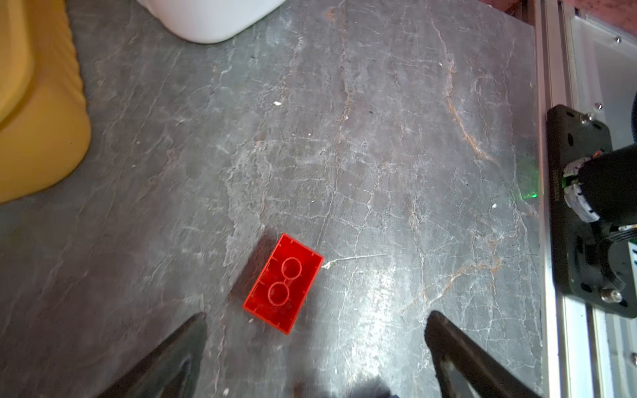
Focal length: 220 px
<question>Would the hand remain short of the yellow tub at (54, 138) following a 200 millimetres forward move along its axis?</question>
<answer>no</answer>
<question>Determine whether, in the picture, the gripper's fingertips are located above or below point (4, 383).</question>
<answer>above</answer>
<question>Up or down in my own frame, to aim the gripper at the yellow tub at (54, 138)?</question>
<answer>up</answer>
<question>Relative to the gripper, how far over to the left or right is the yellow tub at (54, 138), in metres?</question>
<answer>0.15 metres left</answer>
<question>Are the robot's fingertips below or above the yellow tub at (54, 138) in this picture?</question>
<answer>below</answer>
